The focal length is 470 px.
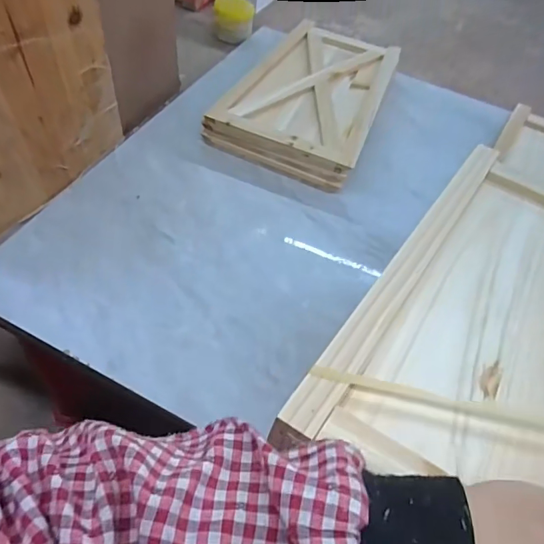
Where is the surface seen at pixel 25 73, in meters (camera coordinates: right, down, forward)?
(-0.278, -0.224, 0.527)

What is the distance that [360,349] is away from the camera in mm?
285

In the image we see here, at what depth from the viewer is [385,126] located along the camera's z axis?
2.708 ft

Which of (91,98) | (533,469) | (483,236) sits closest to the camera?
(533,469)

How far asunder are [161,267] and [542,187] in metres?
0.596

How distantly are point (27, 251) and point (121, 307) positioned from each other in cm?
15.4

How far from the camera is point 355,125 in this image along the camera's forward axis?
72.5cm

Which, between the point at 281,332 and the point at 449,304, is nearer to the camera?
the point at 449,304

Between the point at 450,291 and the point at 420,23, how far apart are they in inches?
40.16

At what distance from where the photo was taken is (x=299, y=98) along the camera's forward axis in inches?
30.26

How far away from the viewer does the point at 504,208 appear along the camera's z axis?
419mm

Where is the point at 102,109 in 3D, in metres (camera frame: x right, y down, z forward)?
(-0.241, -0.231, 0.663)

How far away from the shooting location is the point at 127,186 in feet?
2.194

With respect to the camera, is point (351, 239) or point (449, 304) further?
point (351, 239)

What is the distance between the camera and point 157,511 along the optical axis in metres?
0.179

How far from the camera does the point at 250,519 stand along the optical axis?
0.613 ft

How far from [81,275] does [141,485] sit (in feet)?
1.431

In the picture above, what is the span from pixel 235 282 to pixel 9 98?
33.1cm

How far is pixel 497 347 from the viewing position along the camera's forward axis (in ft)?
1.025

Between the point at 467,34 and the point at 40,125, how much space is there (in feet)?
3.316

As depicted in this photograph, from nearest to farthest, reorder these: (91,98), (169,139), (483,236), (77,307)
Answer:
(483,236)
(77,307)
(91,98)
(169,139)

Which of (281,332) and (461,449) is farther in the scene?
(281,332)

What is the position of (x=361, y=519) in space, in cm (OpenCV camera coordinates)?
(3.4, 9.4, 17.7)
